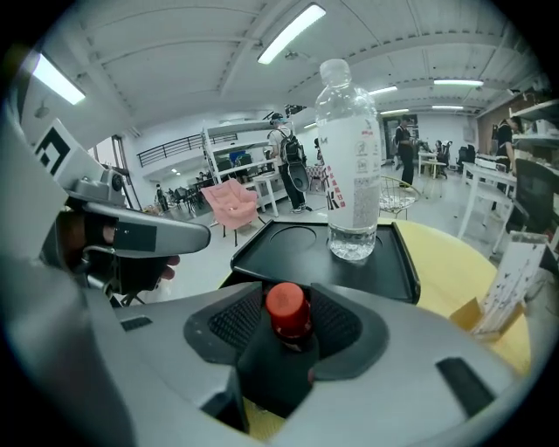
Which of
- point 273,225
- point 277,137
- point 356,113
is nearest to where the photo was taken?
point 356,113

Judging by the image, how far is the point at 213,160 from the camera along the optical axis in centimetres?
211.8

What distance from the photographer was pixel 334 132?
0.380 ft

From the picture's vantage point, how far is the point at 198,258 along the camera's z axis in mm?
1857

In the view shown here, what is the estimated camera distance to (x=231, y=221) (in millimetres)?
1824

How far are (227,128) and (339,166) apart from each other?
2979 mm

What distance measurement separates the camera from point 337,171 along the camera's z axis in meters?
0.13

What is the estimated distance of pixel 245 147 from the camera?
2.66 meters

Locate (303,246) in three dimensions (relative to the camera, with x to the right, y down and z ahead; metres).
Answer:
(0.033, 0.046, 0.205)

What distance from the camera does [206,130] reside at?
191.8 centimetres

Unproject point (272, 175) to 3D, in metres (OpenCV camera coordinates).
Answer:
(-0.196, -0.756, 2.301)

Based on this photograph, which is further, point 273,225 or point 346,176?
point 273,225

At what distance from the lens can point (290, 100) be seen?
10.433 feet

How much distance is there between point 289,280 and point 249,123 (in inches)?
120.07

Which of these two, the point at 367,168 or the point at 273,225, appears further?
the point at 273,225

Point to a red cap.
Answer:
[287, 308]

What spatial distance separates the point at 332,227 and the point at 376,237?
0.289 feet

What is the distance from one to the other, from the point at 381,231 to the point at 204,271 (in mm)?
1985
